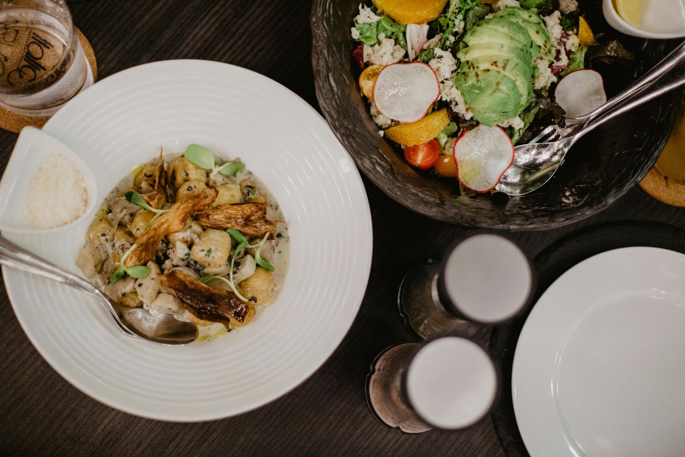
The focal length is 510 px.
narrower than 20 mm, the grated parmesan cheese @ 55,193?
no
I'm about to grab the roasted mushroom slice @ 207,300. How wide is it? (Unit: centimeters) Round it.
2 cm
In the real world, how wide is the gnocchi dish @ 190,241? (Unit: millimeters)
146 mm
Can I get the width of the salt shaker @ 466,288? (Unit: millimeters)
60 mm
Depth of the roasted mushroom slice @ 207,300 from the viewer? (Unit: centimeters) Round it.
35 cm
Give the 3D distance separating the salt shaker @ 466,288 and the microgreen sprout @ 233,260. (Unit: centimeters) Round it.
17 cm
